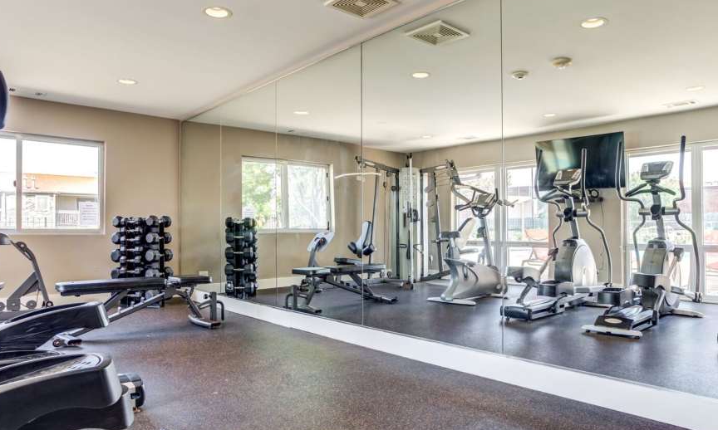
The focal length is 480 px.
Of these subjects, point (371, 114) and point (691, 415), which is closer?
point (691, 415)

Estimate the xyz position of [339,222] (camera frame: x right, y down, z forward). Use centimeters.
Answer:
(-19, 7, 467)

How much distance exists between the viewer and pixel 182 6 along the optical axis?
362 cm

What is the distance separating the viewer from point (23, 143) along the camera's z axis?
20.2 feet

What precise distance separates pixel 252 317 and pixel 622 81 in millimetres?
4472

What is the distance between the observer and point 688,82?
243cm

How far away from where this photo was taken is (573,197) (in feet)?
9.56

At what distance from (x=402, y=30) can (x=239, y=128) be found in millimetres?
2966

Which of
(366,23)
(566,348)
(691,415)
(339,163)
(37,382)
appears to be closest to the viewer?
(37,382)

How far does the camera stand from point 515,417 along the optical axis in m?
2.51

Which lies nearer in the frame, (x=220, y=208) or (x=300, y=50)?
(x=300, y=50)

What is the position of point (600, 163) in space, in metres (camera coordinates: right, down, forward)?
(1.46, -0.31, 2.86)

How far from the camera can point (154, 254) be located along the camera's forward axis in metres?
6.40

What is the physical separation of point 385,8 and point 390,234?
5.99 feet

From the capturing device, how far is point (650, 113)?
2.55 m

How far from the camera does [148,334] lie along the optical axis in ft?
15.5

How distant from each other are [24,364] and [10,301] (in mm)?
5020

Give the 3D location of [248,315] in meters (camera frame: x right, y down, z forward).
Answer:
(-1.32, 1.20, 5.77)

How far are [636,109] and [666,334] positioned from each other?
1.31m

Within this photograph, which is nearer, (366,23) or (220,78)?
(366,23)

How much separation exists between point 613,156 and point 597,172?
0.46 feet

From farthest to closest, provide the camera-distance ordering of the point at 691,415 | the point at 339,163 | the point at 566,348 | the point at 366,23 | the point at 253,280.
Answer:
the point at 253,280, the point at 339,163, the point at 366,23, the point at 566,348, the point at 691,415

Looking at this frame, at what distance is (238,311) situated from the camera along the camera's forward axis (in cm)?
602
